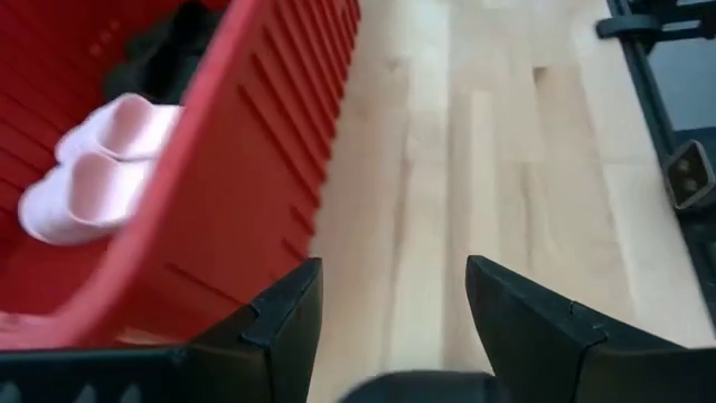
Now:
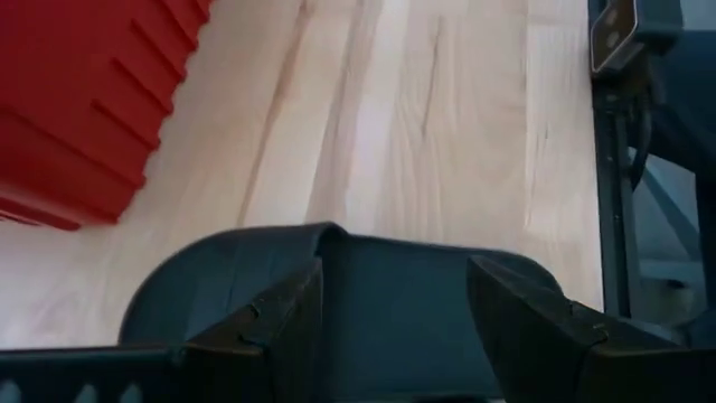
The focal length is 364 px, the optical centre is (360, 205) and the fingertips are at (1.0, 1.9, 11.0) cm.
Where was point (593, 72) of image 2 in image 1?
[676, 208]
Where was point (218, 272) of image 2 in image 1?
out of view
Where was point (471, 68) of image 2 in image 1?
[561, 209]
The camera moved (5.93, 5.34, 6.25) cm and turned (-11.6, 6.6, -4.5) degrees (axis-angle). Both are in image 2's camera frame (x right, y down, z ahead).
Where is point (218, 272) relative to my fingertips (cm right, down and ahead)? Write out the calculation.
Same point in image 1: out of view, so can't triangulate
Depth ≈ 18.8 cm
Right of the camera = (x - centre x) * depth / focal length = (218 - 360) * 18.8 / 364 = -7.3 cm
Down from the camera = (y - centre y) * depth / focal length = (272 - 205) * 18.8 / 364 = 3.5 cm
From the fingertips = (right, down, depth) - fingertips = (-7.3, 3.5, 18.8) - (1.0, 1.9, 11.0) = (-8.3, 1.6, 7.8) cm
Would the fingertips close on that exact spot? no
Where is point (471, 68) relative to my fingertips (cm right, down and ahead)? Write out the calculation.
Same point in image 1: (561, 209)
Lens distortion: small
Without the rotation = (561, 209) rotated by (11.6, -6.6, 4.5) degrees = (514, 150)
Disparity in y = 150 - 68 = 82 px
Pixels from centre = 150 - 205 = -55 px
Depth = (focal length * move down - pixels from centre * move ahead) / disparity = (364 * 5.34 - (-55) * 6.25) / 82 = (1943.76 - (-343.75)) / 82 = 2287.51 / 82 = 27.9 cm
Right of the camera = (x - centre x) * depth / focal length = (471 - 360) * 27.9 / 364 = 8.5 cm
Down from the camera = (y - centre y) * depth / focal length = (68 - 205) * 27.9 / 364 = -10.5 cm
From the fingertips = (right, down, depth) - fingertips = (8.5, -10.5, 27.9) - (1.0, 1.9, 11.0) = (7.5, -12.4, 16.9) cm
Would the fingertips close on that exact spot? no
